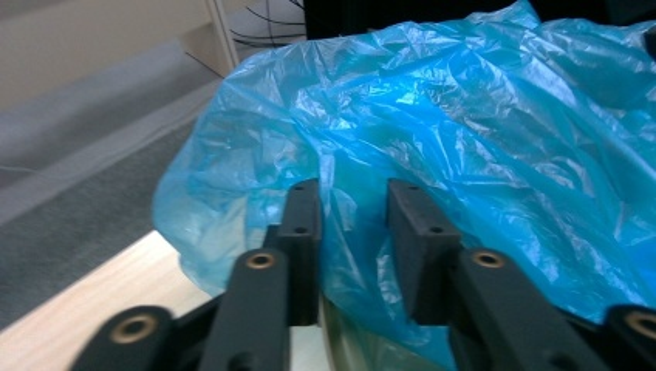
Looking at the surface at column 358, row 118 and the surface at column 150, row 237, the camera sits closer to the surface at column 358, row 118.
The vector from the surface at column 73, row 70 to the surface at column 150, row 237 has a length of 1.217 m.
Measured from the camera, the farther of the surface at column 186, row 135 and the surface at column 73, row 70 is the surface at column 186, row 135.
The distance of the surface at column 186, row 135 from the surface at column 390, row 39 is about 1.457 m.
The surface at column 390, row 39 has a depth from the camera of 0.184 m.
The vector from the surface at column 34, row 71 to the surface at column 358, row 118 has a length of 1.463 m.
